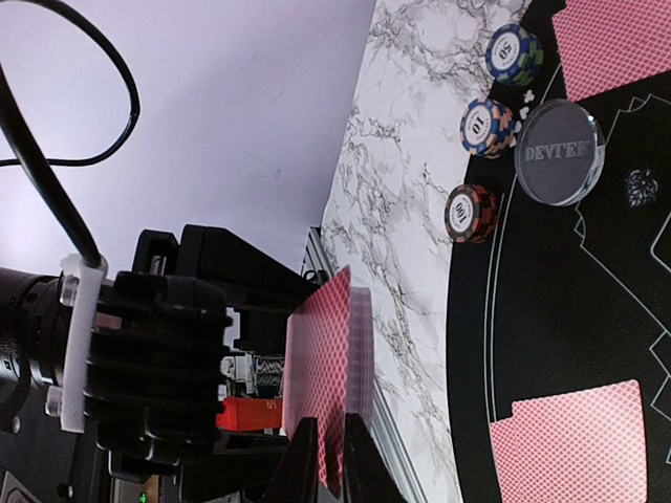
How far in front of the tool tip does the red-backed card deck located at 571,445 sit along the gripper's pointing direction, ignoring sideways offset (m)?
To be level with the red-backed card deck located at 571,445, the gripper must still advance 0.019 m.
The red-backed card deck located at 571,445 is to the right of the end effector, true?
Yep
